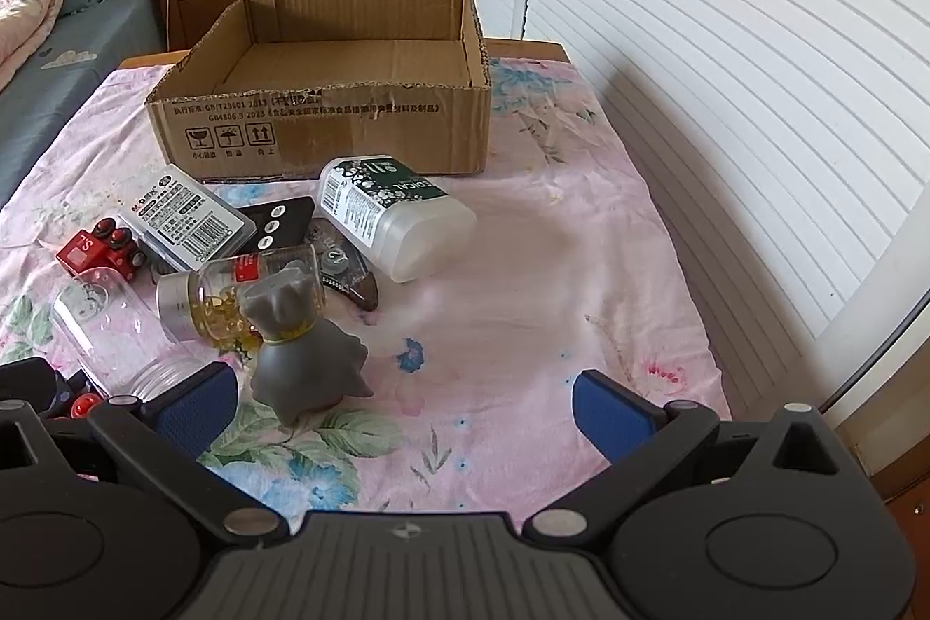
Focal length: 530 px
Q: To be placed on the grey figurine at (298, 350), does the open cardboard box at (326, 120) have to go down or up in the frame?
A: down
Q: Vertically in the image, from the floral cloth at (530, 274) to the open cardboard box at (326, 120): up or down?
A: up
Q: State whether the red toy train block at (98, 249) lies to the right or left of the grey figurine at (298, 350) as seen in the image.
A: left
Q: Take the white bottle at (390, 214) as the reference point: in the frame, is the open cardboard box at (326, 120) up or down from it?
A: up
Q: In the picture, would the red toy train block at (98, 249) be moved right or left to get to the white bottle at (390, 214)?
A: right
